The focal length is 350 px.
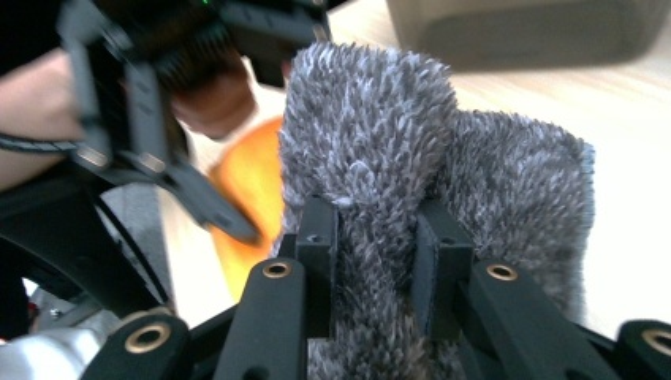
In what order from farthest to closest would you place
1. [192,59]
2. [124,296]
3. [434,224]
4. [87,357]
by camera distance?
1. [124,296]
2. [87,357]
3. [192,59]
4. [434,224]

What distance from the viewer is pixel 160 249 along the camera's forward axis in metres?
1.256

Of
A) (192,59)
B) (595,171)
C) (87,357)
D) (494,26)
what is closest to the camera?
(192,59)

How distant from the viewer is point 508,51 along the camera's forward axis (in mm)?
312

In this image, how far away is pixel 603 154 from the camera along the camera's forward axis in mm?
218

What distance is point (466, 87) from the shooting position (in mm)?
302

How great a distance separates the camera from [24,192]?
306 mm

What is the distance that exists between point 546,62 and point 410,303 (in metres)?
0.298

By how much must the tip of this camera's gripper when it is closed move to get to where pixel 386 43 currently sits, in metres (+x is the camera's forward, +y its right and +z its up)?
(0.285, 0.051, 0.176)

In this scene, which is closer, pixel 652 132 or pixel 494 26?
pixel 652 132

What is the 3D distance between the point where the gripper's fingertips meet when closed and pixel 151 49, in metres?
0.114

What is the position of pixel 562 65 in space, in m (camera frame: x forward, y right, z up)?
(0.283, 0.189, 0.103)

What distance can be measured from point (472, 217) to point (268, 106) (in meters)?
0.327

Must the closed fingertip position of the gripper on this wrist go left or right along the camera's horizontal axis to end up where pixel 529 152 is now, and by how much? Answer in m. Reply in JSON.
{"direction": "right", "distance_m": 0.043}

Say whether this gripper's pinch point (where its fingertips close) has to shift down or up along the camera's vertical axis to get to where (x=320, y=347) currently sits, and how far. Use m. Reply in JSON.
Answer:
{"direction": "down", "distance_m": 0.031}

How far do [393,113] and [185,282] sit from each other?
0.228 metres

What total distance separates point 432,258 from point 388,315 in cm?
1.9

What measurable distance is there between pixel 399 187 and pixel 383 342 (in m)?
0.036

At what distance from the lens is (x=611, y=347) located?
56 millimetres

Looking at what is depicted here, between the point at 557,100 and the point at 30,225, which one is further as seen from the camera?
the point at 30,225

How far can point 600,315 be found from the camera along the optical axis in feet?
0.528

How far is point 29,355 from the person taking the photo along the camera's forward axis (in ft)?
0.955

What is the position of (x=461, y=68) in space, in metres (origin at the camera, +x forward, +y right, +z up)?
(0.321, 0.118, 0.113)

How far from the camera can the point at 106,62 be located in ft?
0.475

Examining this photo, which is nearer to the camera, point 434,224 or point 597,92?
point 434,224

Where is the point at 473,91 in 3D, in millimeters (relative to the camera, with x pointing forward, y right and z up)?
(297, 120, 85)
